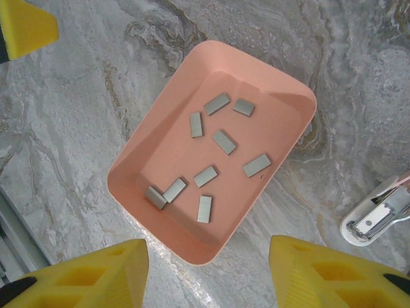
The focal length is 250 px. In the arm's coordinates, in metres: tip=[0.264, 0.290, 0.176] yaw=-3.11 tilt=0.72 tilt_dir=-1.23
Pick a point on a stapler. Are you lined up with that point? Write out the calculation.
Stapler: pixel (378, 215)
Going straight down, the gripper lands at: (249, 227)
Error right in the image ≈ 0.106 m
Error up in the image ≈ 0.010 m
Image right, in the arm's axes = (cos(yaw), sin(yaw)) = (cos(-3.11), sin(-3.11)) = (-1.000, -0.032)
Image up, in the arm's axes = (-sin(yaw), cos(yaw)) = (0.032, -1.000)
Move = error right · image right + error up · image up = 0.106 · (-1.000, -0.032) + 0.010 · (0.032, -1.000) = (-0.106, -0.013) m
New position = tip + move = (0.264, 0.290) + (-0.106, -0.013) = (0.158, 0.277) m
Length of the move = √((-0.106)² + (-0.013)²) = 0.107 m
Lined up (within 0.02 m)? 0.107 ≥ 0.02, so no
